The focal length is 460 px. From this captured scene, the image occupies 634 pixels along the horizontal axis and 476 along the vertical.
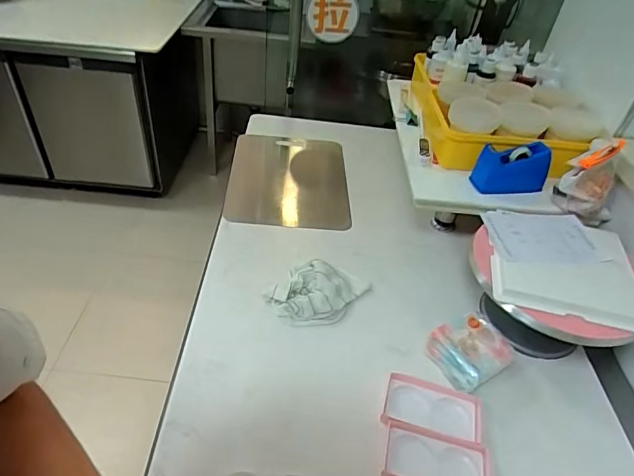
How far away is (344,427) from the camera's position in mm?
672

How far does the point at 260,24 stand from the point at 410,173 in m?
1.564

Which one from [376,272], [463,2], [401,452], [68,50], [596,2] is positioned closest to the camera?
[401,452]

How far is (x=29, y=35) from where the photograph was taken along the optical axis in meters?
1.800

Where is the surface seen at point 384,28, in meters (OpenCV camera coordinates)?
(0.315, -0.981, 2.152)

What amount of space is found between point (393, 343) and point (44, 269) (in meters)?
1.616

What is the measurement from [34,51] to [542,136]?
6.200 feet

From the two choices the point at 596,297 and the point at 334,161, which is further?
the point at 334,161

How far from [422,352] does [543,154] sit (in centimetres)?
47.0

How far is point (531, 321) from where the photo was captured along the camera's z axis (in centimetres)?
74.9

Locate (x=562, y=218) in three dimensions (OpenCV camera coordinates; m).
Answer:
(0.470, -0.036, 0.895)

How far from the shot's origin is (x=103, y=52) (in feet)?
5.783

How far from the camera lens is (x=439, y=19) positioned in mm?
2212

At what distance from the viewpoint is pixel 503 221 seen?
34.46 inches

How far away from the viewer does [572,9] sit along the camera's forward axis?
1208 millimetres

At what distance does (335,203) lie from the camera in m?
1.147

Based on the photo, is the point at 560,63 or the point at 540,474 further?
the point at 560,63

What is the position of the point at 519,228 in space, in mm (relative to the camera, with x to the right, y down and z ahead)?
(371, -17, 855)

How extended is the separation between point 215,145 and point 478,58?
1974mm

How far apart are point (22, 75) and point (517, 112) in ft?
6.304

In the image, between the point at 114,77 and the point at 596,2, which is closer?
the point at 596,2

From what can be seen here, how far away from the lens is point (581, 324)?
723 millimetres

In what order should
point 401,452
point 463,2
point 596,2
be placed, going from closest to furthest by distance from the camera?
point 401,452
point 596,2
point 463,2
